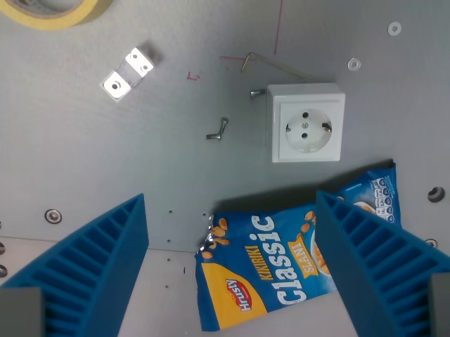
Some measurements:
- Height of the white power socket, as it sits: 1.8 inches
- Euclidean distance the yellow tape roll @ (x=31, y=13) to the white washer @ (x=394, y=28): 12.0 inches
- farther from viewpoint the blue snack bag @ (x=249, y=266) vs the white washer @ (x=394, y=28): The blue snack bag
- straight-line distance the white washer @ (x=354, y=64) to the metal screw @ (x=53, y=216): 13.3 inches
